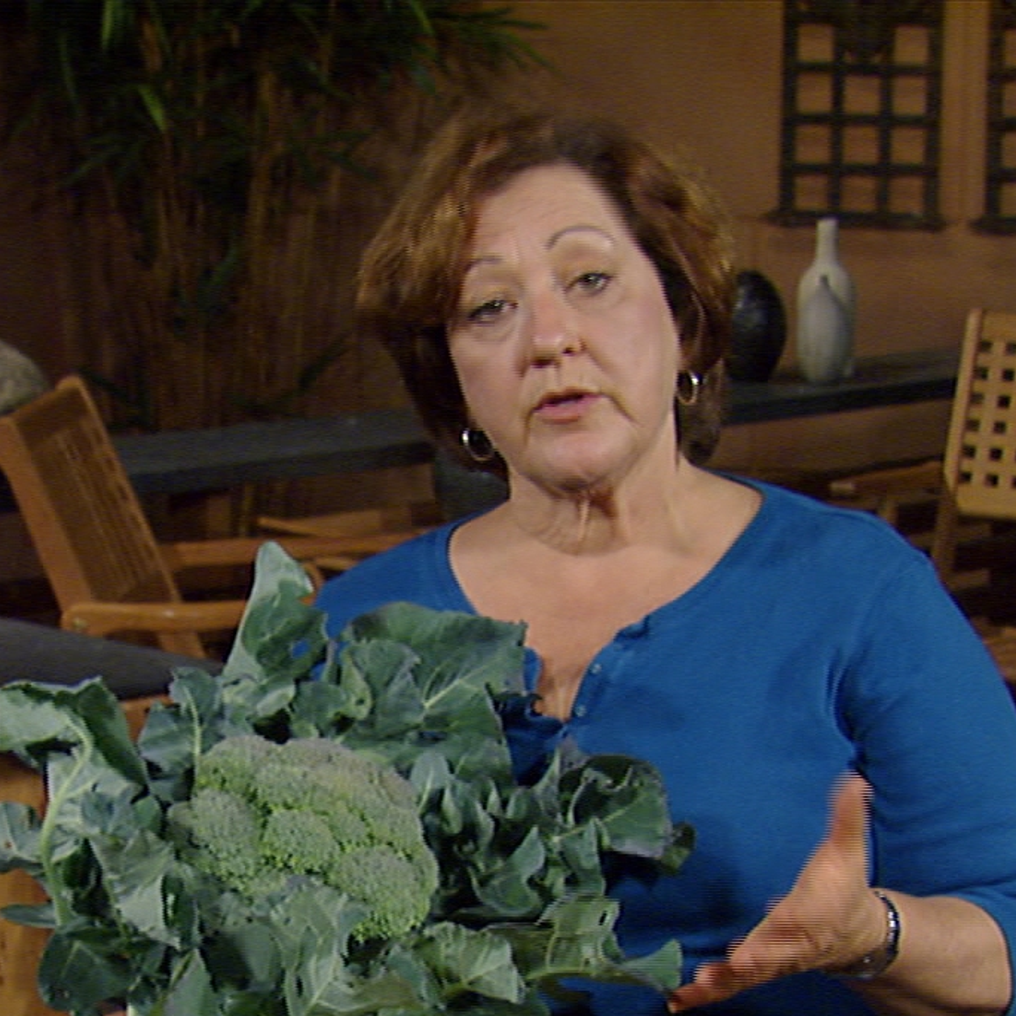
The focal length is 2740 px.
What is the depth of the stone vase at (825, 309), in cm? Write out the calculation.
Opposite edges: (829, 215), (820, 382)
Actual size ~ 31.0 cm
Apparent size = sqrt((829 - 820)**2 + (382 - 215)**2) = 167 px
Distance from the camera = focal length * actual size / apparent size = 2740 * 31.0 / 167 = 508.6 cm
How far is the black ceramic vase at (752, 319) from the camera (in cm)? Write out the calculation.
Opposite edges: (760, 271), (748, 383)
Actual size ~ 20.5 cm
Apparent size = sqrt((760 - 748)**2 + (383 - 271)**2) = 113 px
Distance from the camera = focal length * actual size / apparent size = 2740 * 20.5 / 113 = 497.1 cm
